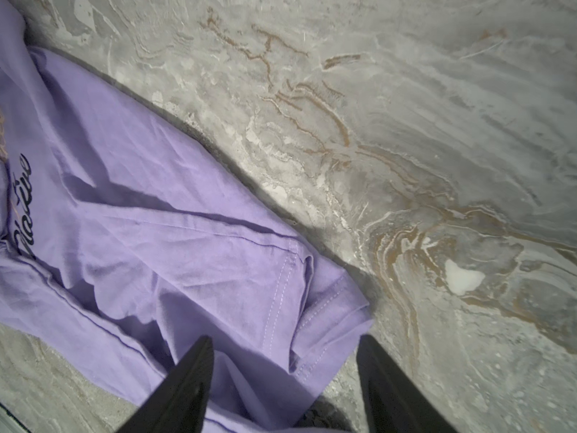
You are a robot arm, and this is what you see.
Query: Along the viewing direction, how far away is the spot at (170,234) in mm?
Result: Approximately 200 millimeters.
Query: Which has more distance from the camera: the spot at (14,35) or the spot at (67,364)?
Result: The spot at (67,364).
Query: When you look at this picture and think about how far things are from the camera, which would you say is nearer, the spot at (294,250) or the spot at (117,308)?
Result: The spot at (294,250).
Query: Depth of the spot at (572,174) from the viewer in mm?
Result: Approximately 127 millimeters.
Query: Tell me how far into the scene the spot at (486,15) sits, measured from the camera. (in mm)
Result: Approximately 128 millimeters.
